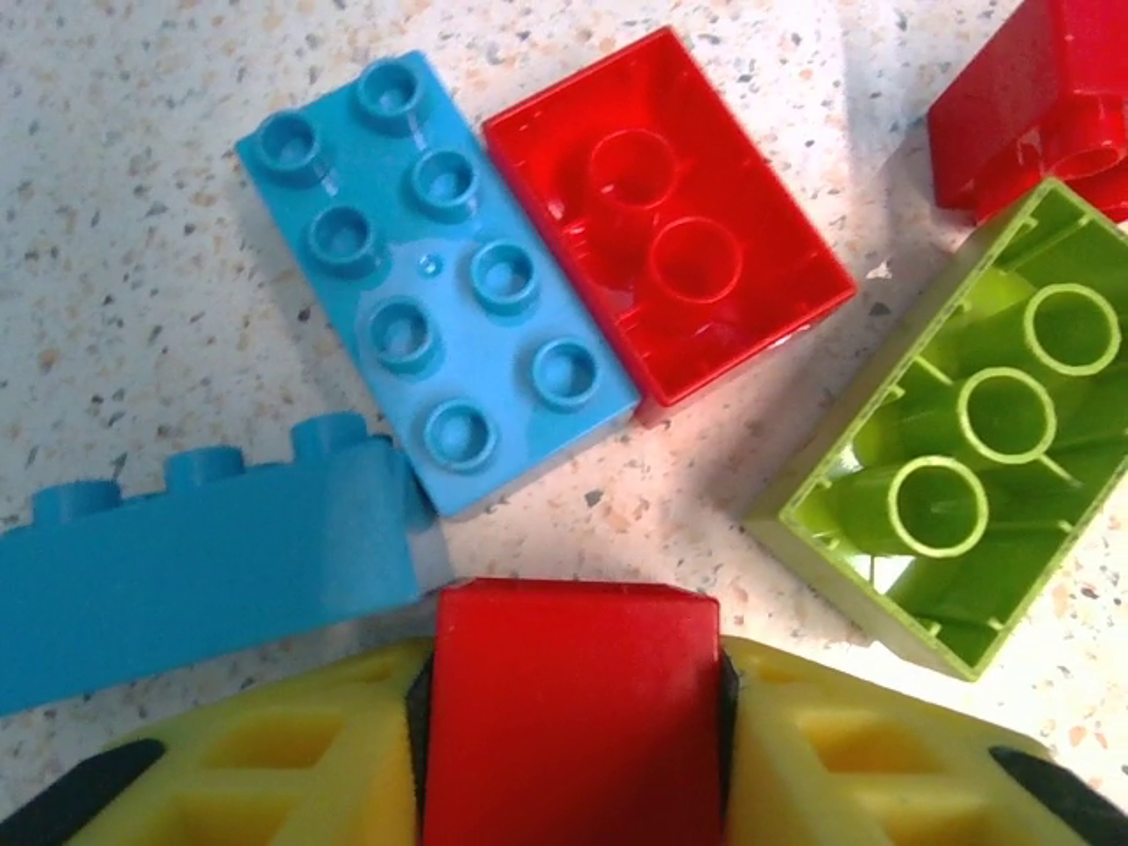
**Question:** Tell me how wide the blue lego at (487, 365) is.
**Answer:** Something like 3.0cm.

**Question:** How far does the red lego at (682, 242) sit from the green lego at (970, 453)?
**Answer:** ~4.8cm

